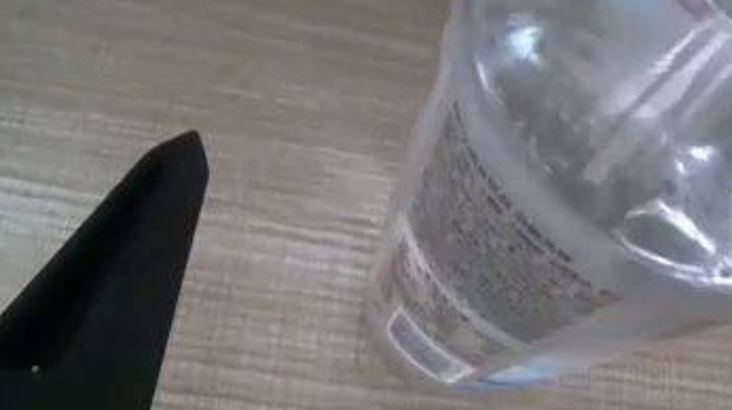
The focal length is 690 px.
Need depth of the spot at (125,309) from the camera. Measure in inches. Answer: Approximately 3.6 in
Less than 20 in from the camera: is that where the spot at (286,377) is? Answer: Yes
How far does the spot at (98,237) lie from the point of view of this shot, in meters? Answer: Approximately 0.093 m
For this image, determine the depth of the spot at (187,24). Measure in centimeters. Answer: Approximately 23.9 cm
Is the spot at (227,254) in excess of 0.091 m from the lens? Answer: Yes
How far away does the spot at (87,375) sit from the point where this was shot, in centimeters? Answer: Approximately 8.0 cm
